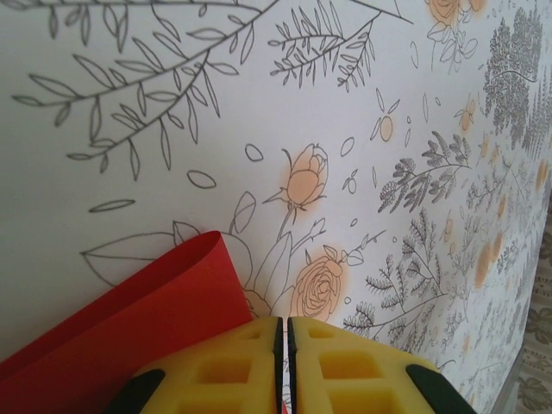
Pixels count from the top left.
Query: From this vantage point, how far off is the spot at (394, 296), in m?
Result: 0.155 m
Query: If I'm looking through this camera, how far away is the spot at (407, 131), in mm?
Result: 137 mm
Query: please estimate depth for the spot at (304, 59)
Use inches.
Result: 3.5 in
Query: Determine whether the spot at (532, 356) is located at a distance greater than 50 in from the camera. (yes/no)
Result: no
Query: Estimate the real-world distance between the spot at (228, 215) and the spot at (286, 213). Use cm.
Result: 2.0 cm
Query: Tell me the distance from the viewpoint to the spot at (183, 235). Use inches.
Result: 2.8 in
